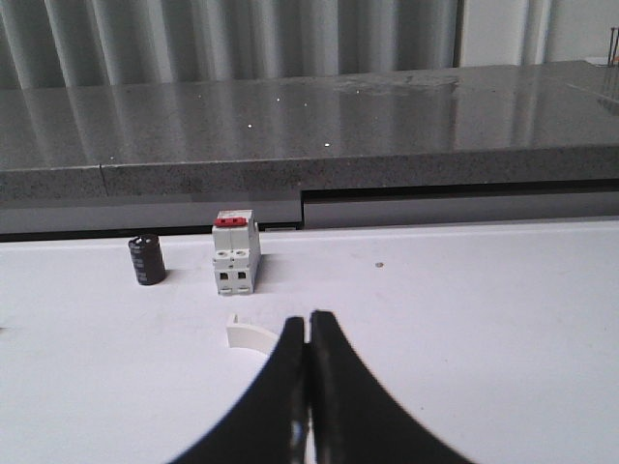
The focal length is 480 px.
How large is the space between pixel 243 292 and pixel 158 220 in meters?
0.19

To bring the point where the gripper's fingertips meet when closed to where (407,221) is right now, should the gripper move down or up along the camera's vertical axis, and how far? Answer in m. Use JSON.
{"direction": "up", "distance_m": 0.031}

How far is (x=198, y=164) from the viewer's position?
54.9 cm

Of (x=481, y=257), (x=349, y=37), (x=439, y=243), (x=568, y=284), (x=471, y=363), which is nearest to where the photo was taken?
(x=471, y=363)

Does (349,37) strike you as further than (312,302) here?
Yes

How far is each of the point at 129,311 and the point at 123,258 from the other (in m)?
0.11

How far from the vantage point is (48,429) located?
337 mm

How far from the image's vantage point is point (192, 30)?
3.376ft

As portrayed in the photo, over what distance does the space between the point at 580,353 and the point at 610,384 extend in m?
0.03

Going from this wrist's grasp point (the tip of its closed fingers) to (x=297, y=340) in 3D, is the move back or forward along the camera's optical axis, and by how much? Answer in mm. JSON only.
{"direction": "back", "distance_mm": 19}

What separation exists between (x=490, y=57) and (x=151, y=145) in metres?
0.76

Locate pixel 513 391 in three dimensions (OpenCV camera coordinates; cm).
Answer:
(14.8, 12.2, 34.4)

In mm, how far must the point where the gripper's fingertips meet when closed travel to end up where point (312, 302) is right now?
344

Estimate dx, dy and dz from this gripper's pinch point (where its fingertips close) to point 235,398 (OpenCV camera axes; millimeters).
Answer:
(-55, 99, 237)

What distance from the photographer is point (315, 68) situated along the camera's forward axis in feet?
3.43

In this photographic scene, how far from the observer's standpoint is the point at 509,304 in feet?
1.43

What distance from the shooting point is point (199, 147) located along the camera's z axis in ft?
1.99

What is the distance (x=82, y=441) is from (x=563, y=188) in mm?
551

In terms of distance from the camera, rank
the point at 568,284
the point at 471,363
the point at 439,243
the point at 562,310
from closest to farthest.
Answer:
the point at 471,363 < the point at 562,310 < the point at 568,284 < the point at 439,243

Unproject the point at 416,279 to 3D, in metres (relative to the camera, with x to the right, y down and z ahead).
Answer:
(0.111, 0.059, 0.480)

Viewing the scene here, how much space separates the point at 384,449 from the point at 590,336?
40.0 cm

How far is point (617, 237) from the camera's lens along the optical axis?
1.754 feet

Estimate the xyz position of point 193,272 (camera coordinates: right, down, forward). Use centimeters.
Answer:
(-12.2, 5.6, 52.0)

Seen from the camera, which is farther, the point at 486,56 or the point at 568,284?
the point at 486,56

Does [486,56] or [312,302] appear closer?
[312,302]

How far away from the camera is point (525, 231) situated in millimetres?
558

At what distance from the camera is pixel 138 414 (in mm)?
345
